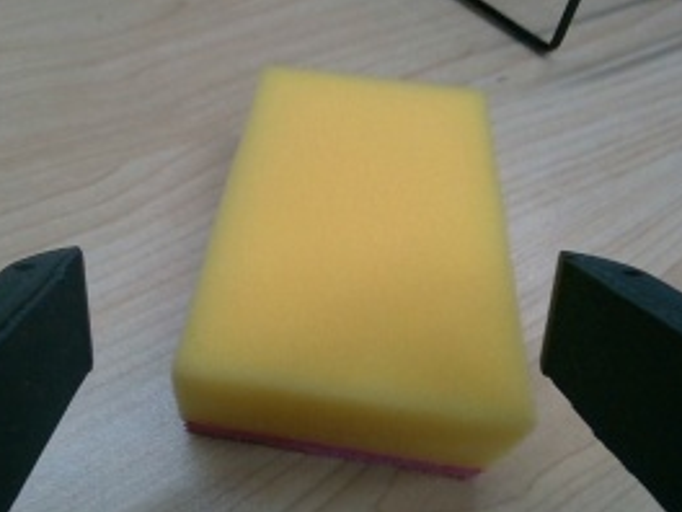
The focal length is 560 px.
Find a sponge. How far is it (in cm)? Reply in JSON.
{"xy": [352, 355], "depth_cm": 11.1}
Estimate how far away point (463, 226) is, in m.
0.134
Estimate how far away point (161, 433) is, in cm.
13.2
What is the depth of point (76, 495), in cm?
12.2
